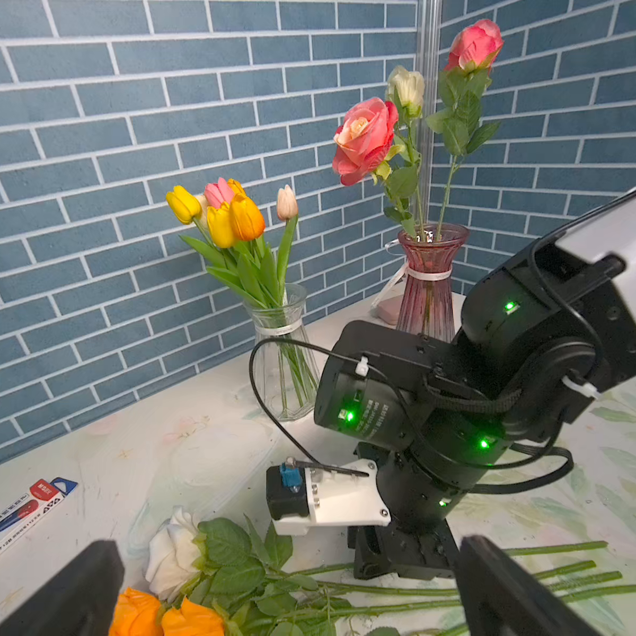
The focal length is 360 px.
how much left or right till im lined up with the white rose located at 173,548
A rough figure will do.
10 cm to the left.

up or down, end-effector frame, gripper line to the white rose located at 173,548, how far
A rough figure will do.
22 cm down.

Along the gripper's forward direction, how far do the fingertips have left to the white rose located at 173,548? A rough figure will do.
15 cm.

